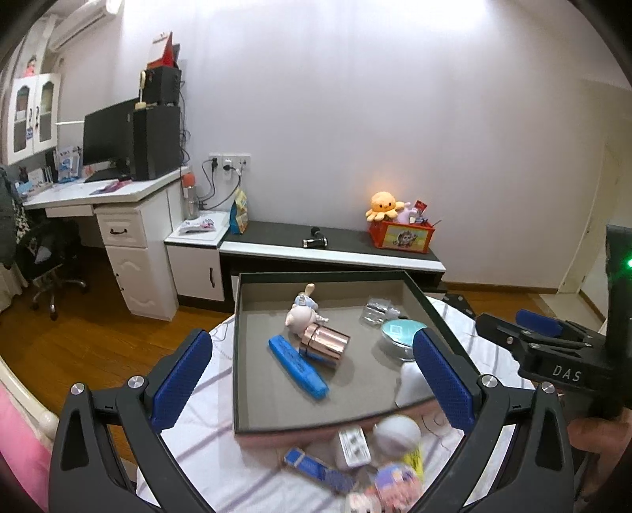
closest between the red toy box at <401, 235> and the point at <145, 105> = the point at <145, 105>
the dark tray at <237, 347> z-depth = 26.1 cm
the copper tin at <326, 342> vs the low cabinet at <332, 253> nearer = the copper tin
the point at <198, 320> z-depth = 120.5 cm
